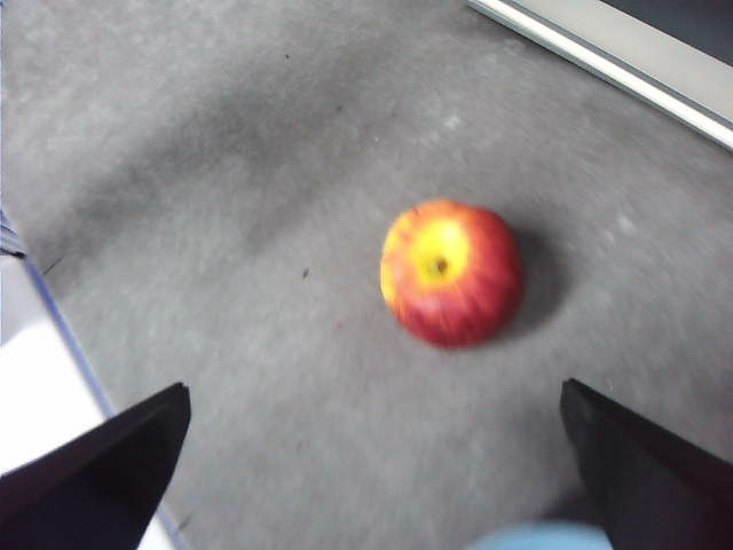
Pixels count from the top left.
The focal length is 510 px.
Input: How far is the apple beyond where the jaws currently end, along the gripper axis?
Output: About 11.4 centimeters, forward only.
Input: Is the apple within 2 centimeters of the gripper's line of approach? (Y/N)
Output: N
